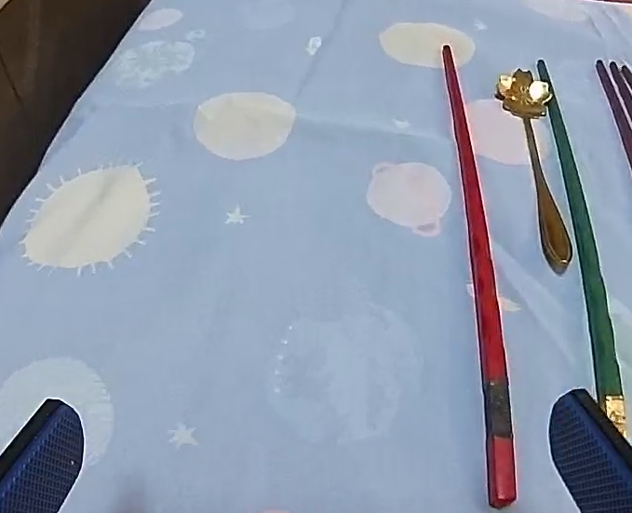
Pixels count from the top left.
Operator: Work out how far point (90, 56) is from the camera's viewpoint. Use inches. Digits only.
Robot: 21.9
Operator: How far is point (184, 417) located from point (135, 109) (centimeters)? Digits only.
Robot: 17.8
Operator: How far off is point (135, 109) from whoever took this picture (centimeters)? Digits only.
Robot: 28.6
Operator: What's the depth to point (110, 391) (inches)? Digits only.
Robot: 7.3
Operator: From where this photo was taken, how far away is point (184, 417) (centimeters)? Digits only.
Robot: 17.7
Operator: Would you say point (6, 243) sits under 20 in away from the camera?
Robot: Yep
